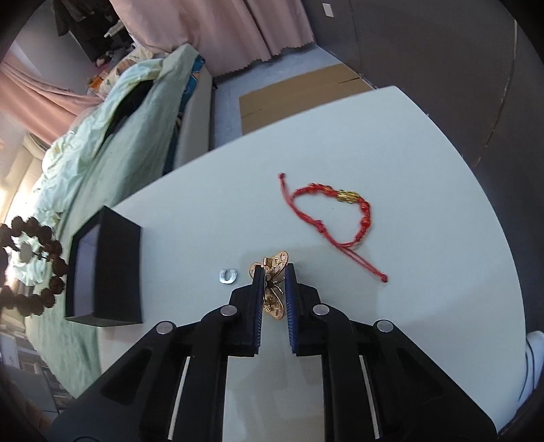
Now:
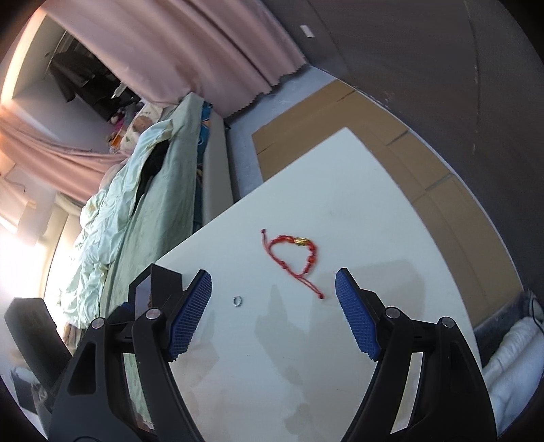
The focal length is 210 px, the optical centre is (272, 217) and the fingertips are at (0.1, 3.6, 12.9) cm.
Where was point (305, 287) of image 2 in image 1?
[353, 263]
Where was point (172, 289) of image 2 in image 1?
[127, 245]
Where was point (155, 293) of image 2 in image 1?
[101, 247]
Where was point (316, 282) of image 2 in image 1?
[369, 257]
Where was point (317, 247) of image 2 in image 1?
[370, 208]
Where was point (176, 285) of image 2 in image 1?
[133, 241]
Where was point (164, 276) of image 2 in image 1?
[118, 226]
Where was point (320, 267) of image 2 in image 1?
[375, 236]
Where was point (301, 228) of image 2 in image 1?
[336, 181]
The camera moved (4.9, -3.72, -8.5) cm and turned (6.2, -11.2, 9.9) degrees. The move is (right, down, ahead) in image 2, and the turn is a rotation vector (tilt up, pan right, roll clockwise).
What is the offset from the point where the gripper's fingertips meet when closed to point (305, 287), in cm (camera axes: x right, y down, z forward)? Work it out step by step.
Match in image 1: (353, 263)
Lens distortion: small
With the camera's turn undone = (353, 263) rotated by (-6.2, 11.2, -9.9) degrees = (418, 273)
Disparity in x = 418 - 305 = 113 px
Pixels from centre = 418 - 272 = 146 px
Depth = (focal length * move right - pixels from centre * move ahead) / disparity = (210 * 4.9 - 146 * (-8.5)) / 113 = (1029 - (-1241)) / 113 = 2270 / 113 = 20.1 cm
Right of the camera ~ 3.4 cm
Down from the camera ~ 7.0 cm
Offset = (right, down, depth) - fingertips = (3.4, 7.0, 20.1) - (0.1, 3.6, 12.9) = (3.3, 3.4, 7.2) cm
Between the fingers? no
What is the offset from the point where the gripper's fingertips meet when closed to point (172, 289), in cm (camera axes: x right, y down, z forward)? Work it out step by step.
Match in image 1: (127, 245)
Lens distortion: too large to triangulate
Depth ~ 29.1 cm
Right of the camera ~ -15.9 cm
Down from the camera ~ 11.3 cm
Offset = (right, down, depth) - fingertips = (-15.9, 11.3, 29.1) - (0.1, 3.6, 12.9) = (-16.0, 7.7, 16.2) cm
Between the fingers? no
